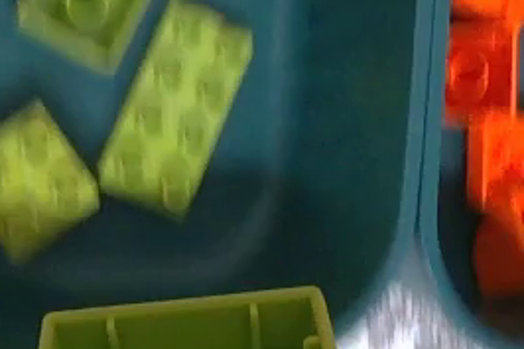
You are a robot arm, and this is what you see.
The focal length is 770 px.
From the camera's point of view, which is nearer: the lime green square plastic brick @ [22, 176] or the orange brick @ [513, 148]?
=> the lime green square plastic brick
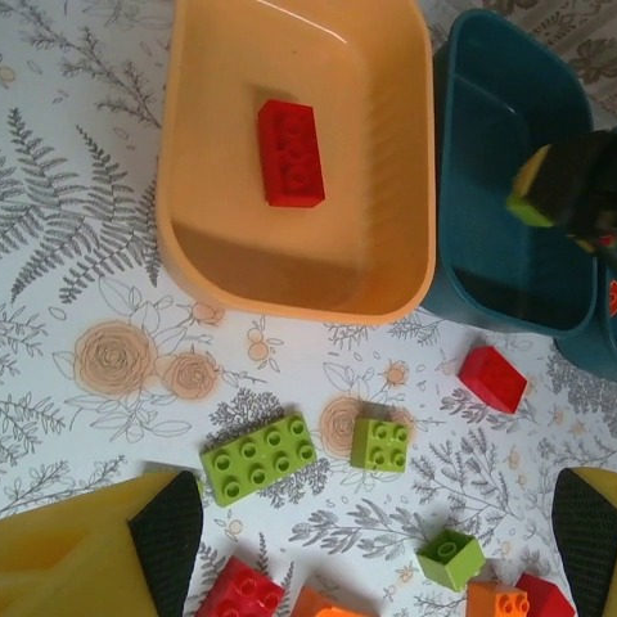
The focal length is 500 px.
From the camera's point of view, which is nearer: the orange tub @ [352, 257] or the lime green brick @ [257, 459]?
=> the lime green brick
